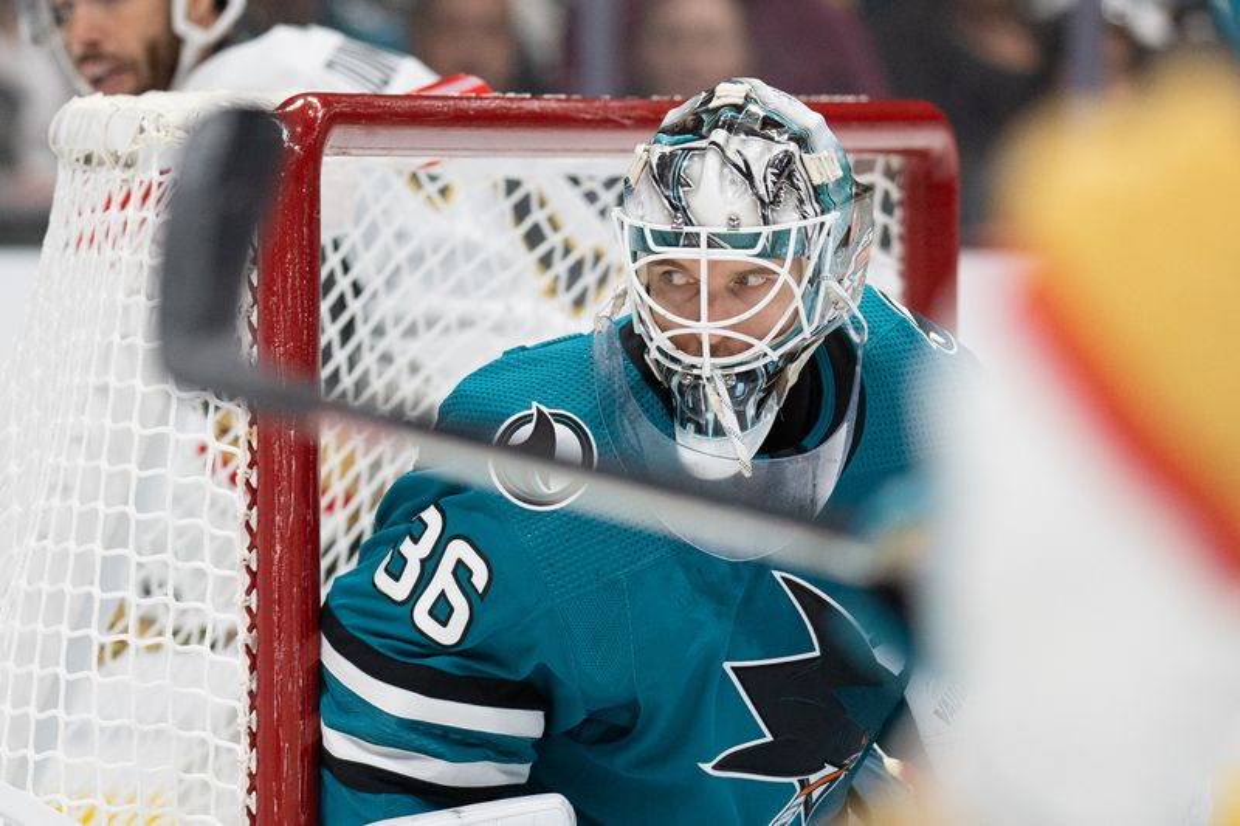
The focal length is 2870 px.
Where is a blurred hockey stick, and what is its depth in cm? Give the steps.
Pixel: (222, 369)
Edges: (166, 233), (873, 580)
Apparent size = sqrt((873 - 166)**2 + (580 - 233)**2) = 788 px
Physical size ~ 55.9 cm
Distance = focal length * physical size / apparent size = 2870 * 55.9 / 788 = 203.6 cm
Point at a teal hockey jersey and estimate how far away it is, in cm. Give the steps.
Pixel: (609, 628)
Edges: (321, 702), (935, 447)
Apparent size = sqrt((935 - 321)**2 + (702 - 447)**2) = 665 px
Physical size ~ 59.2 cm
Distance = focal length * physical size / apparent size = 2870 * 59.2 / 665 = 255.5 cm
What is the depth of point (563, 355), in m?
2.617
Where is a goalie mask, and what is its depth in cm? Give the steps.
Pixel: (740, 262)
Edges: (718, 476), (755, 82)
Apparent size = sqrt((755 - 718)**2 + (476 - 82)**2) = 396 px
Physical size ~ 34.4 cm
Distance = focal length * physical size / apparent size = 2870 * 34.4 / 396 = 249.3 cm
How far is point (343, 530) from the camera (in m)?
3.294
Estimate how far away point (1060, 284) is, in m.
1.638
